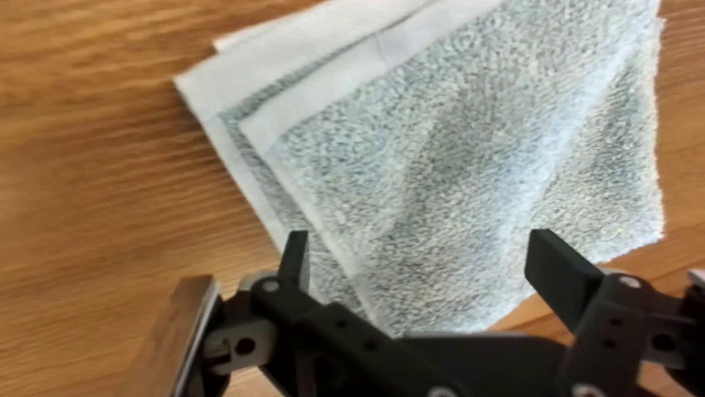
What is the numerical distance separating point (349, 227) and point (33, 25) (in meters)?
0.129

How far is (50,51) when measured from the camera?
12.8 centimetres

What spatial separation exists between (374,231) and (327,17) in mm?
90

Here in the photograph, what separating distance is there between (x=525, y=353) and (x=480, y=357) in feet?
0.033

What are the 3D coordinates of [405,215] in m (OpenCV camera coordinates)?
(0.024, 0.007, 0.183)

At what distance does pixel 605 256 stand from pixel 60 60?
0.891 feet

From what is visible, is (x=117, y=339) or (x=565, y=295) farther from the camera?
(x=117, y=339)

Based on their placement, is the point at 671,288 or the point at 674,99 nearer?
the point at 674,99

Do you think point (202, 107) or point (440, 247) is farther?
point (440, 247)

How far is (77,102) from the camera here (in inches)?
5.37

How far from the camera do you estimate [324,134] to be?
0.522ft

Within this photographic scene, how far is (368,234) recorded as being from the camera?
183 mm

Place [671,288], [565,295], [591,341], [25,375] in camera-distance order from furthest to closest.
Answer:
1. [671,288]
2. [25,375]
3. [565,295]
4. [591,341]

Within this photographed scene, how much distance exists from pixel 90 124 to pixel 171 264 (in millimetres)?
63

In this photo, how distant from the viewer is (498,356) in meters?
0.085

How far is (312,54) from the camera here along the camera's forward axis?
147 millimetres

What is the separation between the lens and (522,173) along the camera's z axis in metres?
0.189

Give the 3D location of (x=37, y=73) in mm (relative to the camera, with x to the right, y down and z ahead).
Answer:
(-102, -41, 130)

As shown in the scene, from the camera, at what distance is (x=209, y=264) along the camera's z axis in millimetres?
175

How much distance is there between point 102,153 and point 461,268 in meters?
0.164

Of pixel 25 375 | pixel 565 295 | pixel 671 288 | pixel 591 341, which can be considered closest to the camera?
pixel 591 341

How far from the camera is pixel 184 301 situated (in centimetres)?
10.6

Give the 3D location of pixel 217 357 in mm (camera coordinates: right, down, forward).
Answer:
(-33, 39, 99)
